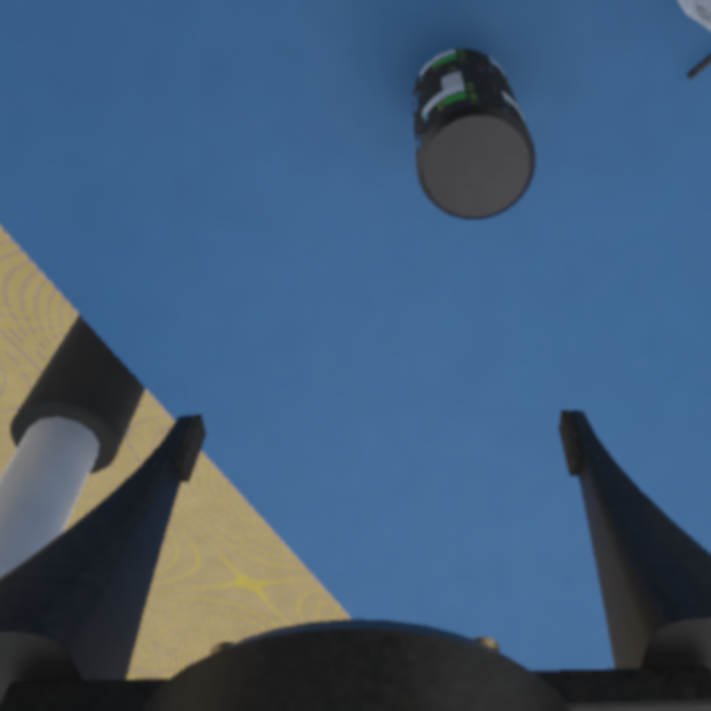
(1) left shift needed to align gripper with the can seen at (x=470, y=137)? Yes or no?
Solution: no
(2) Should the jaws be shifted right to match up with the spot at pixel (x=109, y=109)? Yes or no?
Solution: no
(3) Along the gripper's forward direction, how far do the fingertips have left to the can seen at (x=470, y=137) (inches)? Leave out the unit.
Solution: 9.9
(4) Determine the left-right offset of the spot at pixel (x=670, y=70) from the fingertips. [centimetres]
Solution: right by 17.7
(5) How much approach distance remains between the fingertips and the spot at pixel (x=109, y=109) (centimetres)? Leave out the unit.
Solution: 36.8
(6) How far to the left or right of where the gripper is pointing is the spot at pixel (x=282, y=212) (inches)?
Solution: left by 3.8
